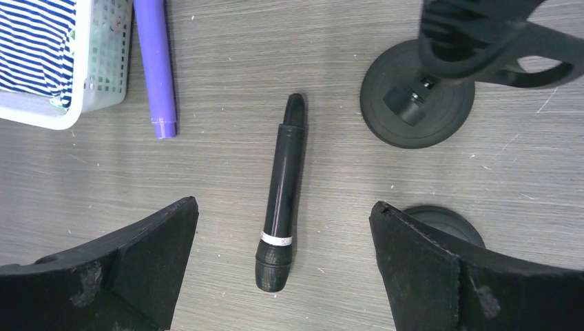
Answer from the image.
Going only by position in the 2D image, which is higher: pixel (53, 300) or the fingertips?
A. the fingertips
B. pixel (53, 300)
A.
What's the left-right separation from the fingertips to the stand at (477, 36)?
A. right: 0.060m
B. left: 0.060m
A.
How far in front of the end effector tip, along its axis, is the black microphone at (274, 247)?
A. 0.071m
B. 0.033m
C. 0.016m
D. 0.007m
A.
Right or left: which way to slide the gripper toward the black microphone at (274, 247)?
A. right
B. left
B.
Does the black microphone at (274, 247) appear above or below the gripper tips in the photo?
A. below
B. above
A.
